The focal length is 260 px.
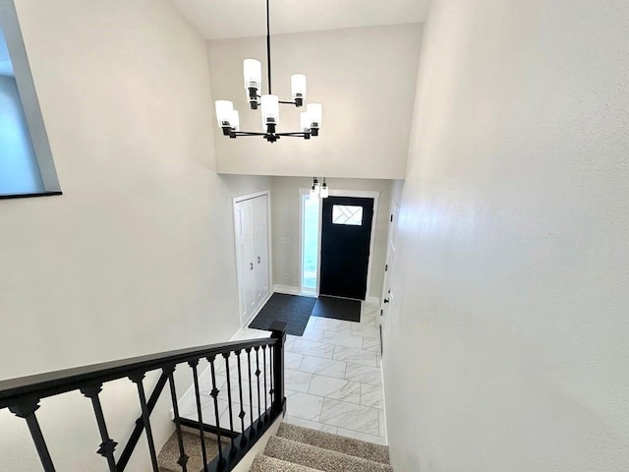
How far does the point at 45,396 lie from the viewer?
0.60 metres

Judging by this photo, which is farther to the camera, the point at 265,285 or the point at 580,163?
the point at 265,285

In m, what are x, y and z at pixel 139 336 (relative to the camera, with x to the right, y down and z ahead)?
(-1.46, 0.84, 2.13)

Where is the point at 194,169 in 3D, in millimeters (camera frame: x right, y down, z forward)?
(-1282, -706, 2738)

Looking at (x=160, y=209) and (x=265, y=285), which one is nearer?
(x=160, y=209)

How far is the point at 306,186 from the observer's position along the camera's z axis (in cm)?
486

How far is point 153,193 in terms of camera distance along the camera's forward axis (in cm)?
222

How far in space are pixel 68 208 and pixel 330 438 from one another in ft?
9.12

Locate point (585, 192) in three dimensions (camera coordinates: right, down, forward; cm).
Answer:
(44, -7, 42)

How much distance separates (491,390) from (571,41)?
78cm

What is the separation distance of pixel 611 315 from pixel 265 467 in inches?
82.7

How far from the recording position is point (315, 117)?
1.87m

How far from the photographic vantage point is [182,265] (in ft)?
8.66

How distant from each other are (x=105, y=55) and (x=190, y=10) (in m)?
1.08

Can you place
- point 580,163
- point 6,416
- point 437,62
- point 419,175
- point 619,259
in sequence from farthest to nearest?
point 419,175
point 437,62
point 6,416
point 580,163
point 619,259

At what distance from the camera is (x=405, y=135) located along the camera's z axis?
2664 millimetres

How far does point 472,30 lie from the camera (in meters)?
1.03

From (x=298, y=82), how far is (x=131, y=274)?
1936 millimetres

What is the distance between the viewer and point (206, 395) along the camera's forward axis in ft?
10.1

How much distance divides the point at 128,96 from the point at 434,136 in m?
2.19

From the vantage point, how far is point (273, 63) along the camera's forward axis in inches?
107

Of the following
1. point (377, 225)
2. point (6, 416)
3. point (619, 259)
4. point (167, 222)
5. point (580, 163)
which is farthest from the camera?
point (377, 225)

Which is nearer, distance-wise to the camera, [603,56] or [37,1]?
[603,56]
